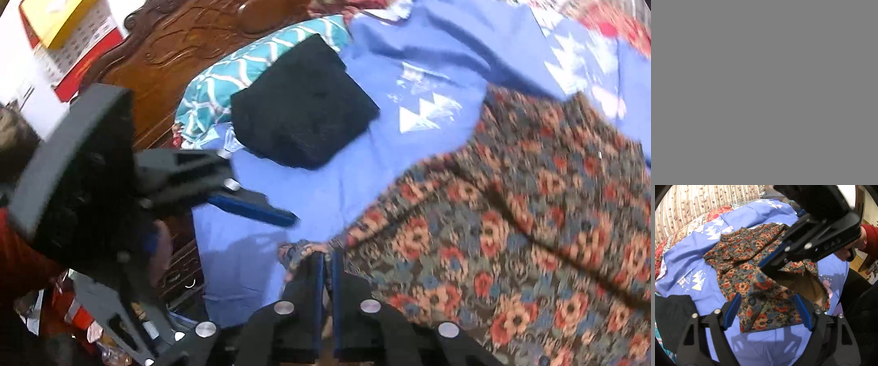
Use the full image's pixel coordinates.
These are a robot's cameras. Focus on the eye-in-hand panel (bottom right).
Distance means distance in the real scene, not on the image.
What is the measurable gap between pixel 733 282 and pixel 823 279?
0.286 metres

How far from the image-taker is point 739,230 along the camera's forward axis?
1.596ft

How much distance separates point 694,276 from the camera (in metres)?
0.314

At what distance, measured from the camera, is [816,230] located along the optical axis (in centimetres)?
8.7

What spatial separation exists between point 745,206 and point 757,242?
503 mm

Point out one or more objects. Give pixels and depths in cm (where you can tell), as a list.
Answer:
- brown floral-print button-up shirt [752,267]: 29.5 cm
- red sleeve [869,239]

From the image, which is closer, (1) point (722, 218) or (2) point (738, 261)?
(2) point (738, 261)

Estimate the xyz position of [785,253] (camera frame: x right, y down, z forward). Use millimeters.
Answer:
(26, -30, 123)

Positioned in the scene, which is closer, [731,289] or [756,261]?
[731,289]

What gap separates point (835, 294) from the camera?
19.6cm

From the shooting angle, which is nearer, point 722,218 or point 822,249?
point 822,249

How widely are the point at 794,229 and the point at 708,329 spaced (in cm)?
33.7

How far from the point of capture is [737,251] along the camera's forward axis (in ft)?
1.100

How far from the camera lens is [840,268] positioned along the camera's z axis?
25.5cm

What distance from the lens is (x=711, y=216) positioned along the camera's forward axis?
0.471m

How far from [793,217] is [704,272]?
0.828 meters

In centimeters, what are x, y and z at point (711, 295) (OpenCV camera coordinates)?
(-19.6, 7.5, 24.8)

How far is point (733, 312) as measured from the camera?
0.275ft
